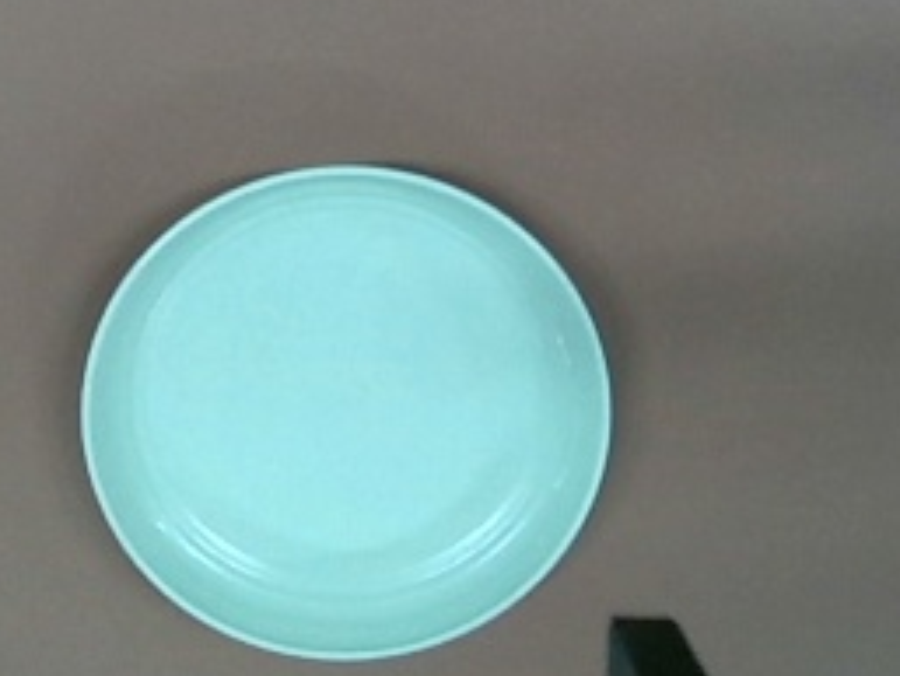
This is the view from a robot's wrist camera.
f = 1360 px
From the image, the width of the blue plate is estimated at 8 inches.
